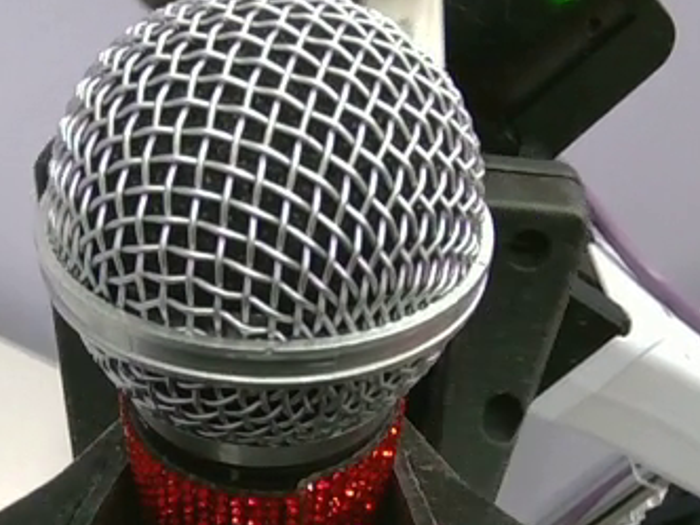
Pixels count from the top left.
What's the depth to pixel <517, 327>, in meters? Just the number.
0.158
Please tell me whether pixel <140, 448> or pixel <555, 81> is farther from the camera.
pixel <555, 81>
Distance to pixel <36, 133> exceeds distance to pixel <502, 83> by how much, in meters? Just the number.
0.415
What depth does the camera see pixel <698, 133> at, in meters? Just the number.
0.599
Not the pixel distance, the real one: how far is pixel <140, 448> from pixel <555, 81>, in meters? Just the number.
0.165
